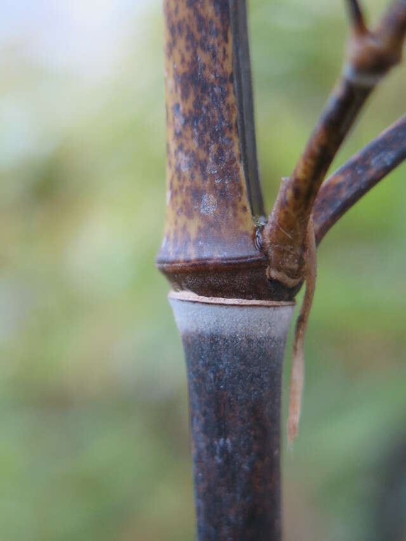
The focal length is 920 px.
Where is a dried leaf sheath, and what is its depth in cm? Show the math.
Pixel: (301, 335)
Edge pixels: (289, 444), (312, 219)
Size in the image = sqrt((312 - 289)**2 + (444 - 219)**2) = 226 px
Physical size ~ 3.1 cm
Distance = focal length * physical size / size in the image = 920 * 3.1 / 226 = 12.6 cm
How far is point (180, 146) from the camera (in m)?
0.123
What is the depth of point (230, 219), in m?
0.121
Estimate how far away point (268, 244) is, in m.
0.119
